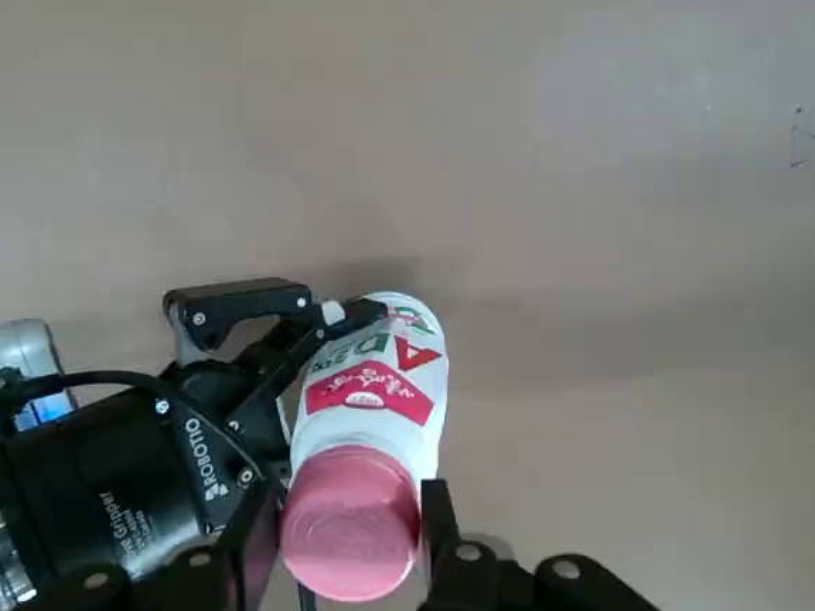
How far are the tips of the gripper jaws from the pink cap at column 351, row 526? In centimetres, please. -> 0.9 centimetres in a straight line.
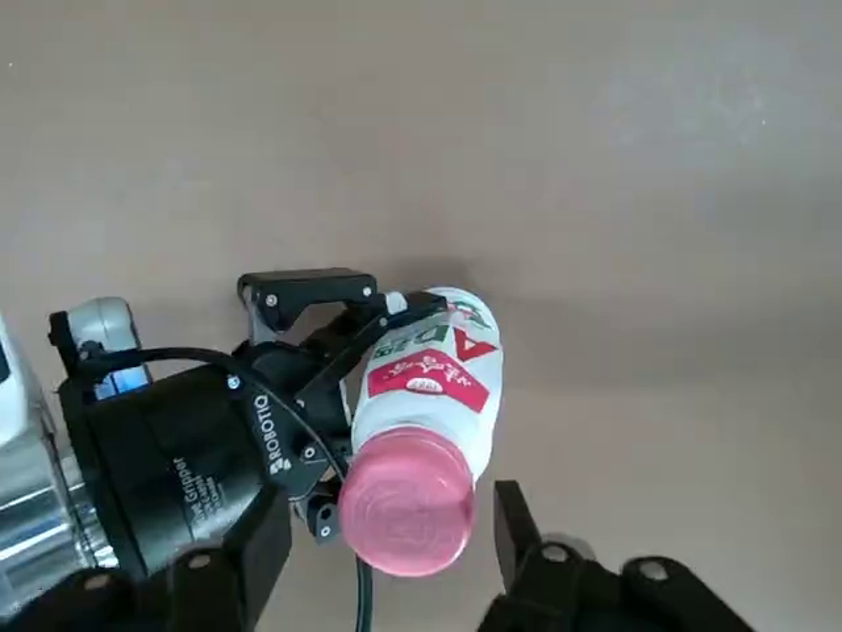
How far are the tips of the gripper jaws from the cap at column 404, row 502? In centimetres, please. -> 1.1 centimetres in a straight line.
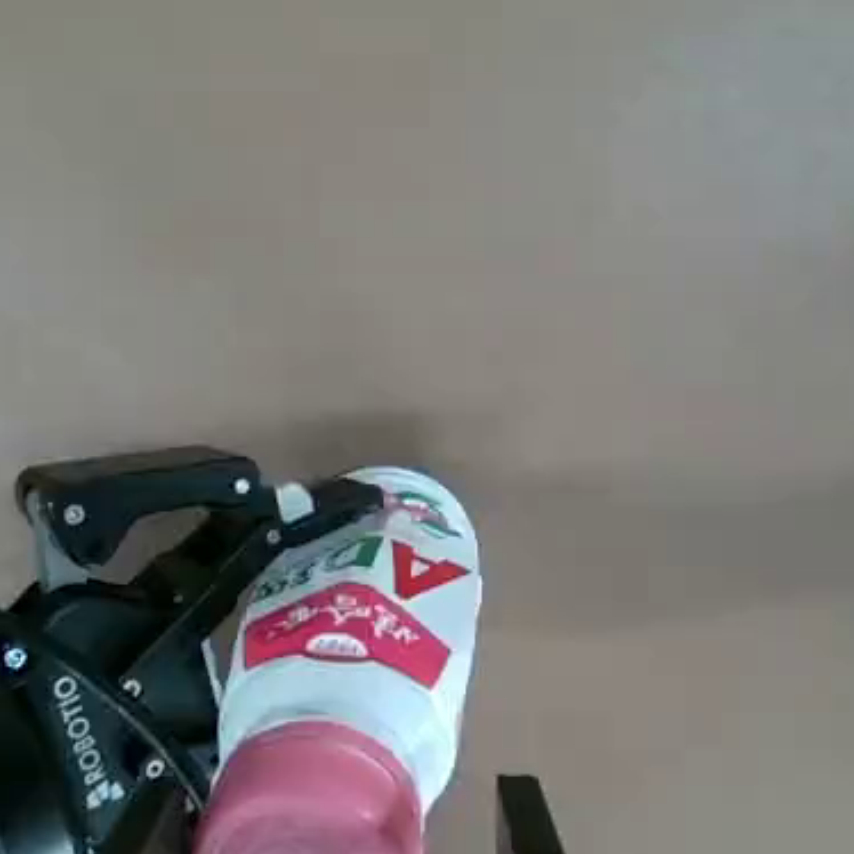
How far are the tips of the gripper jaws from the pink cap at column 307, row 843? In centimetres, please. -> 1.0 centimetres in a straight line.
